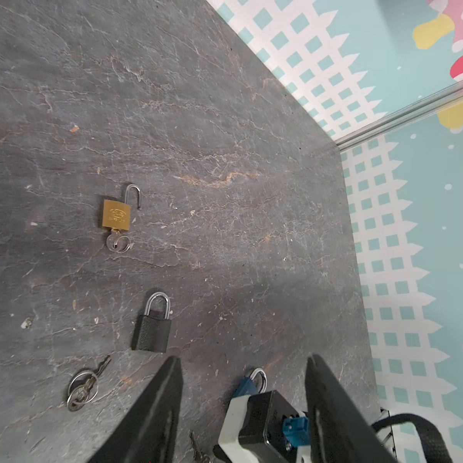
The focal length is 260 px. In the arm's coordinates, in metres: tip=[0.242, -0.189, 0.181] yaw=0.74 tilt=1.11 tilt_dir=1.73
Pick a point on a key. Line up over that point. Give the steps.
Key: at (79, 394)
Spot straight below the gripper: (73, 354)
Gap right in the picture ≈ 0.008 m
Gap up in the picture ≈ -0.027 m
Picture right, in the arm's axes = (cos(yaw), sin(yaw)) = (cos(0.74), sin(0.74)) = (0.738, 0.674)
Picture up, in the arm's axes = (-sin(yaw), cos(yaw)) = (-0.674, 0.738)
Move = gap right * picture right + gap up * picture up = 0.008 * (0.738, 0.674) + (-0.027) * (-0.674, 0.738) = (0.024, -0.015) m
Target = tip + move = (0.242, -0.189) + (0.024, -0.015) = (0.266, -0.204) m
Distance to move = sqrt(0.024^2 + (-0.015)^2) = 0.028 m
Already lined up (within 0.02 m)? 0.028 >= 0.02, so no
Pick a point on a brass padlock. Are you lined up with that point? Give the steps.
Brass padlock: at (117, 211)
Spot straight below the gripper: (73, 354)
Gap right in the picture ≈ 0.010 m
Gap up in the picture ≈ 0.113 m
Picture right, in the arm's axes = (cos(yaw), sin(yaw)) = (cos(0.74), sin(0.74)) = (0.738, 0.674)
Picture up, in the arm's axes = (-sin(yaw), cos(yaw)) = (-0.674, 0.738)
Move = gap right * picture right + gap up * picture up = 0.010 * (0.738, 0.674) + 0.113 * (-0.674, 0.738) = (-0.069, 0.090) m
Target = tip + move = (0.242, -0.189) + (-0.069, 0.090) = (0.173, -0.099) m
Distance to move = sqrt((-0.069)^2 + 0.090^2) = 0.113 m
Lined up (within 0.02 m)? 0.113 >= 0.02, so no
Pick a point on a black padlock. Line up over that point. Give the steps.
Black padlock: at (153, 328)
Spot straight below the gripper: (73, 354)
Gap right in the picture ≈ 0.059 m
Gap up in the picture ≈ 0.017 m
Picture right, in the arm's axes = (cos(yaw), sin(yaw)) = (cos(0.74), sin(0.74)) = (0.738, 0.674)
Picture up, in the arm's axes = (-sin(yaw), cos(yaw)) = (-0.674, 0.738)
Move = gap right * picture right + gap up * picture up = 0.059 * (0.738, 0.674) + 0.017 * (-0.674, 0.738) = (0.032, 0.052) m
Target = tip + move = (0.242, -0.189) + (0.032, 0.052) = (0.274, -0.137) m
Distance to move = sqrt(0.032^2 + 0.052^2) = 0.061 m
Already lined up (within 0.02 m)? 0.061 >= 0.02, so no
